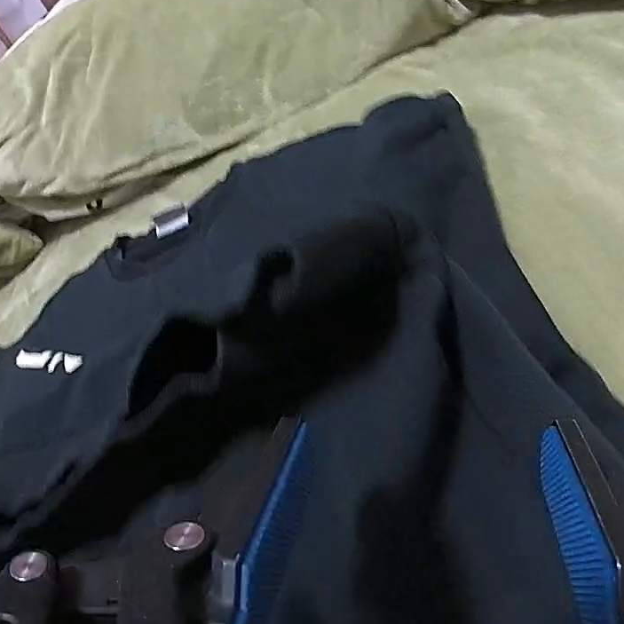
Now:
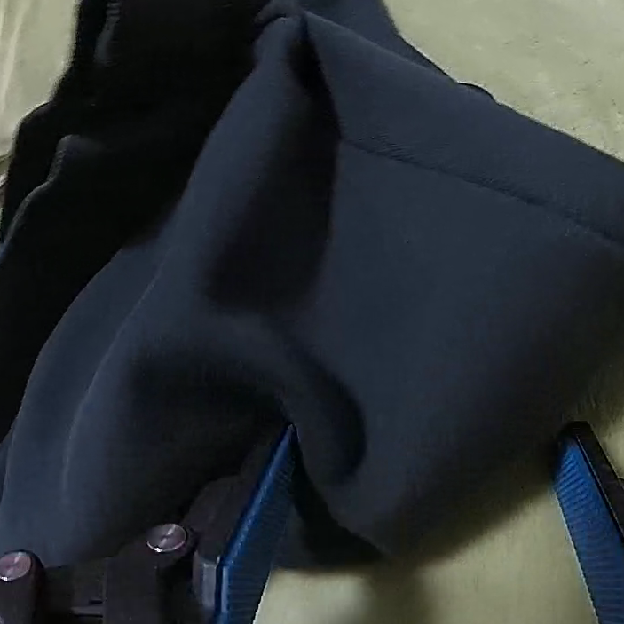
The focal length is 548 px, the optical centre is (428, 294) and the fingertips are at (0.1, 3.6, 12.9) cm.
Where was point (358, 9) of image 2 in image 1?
[471, 203]
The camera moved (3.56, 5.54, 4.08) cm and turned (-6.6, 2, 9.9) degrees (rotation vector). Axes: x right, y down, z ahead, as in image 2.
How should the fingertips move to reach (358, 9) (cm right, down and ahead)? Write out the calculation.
In image 1: (471, 203)
Lens distortion: too large to triangulate
Depth by eye ≈ 23.2 cm
Right of the camera ≈ -3.3 cm
Down from the camera ≈ -13.4 cm
From the fingertips = (right, down, depth) - fingertips = (-3.3, -13.4, 23.2) - (0.1, 3.6, 12.9) = (-3.4, -17.0, 10.3) cm
Would the fingertips close on that exact spot? no
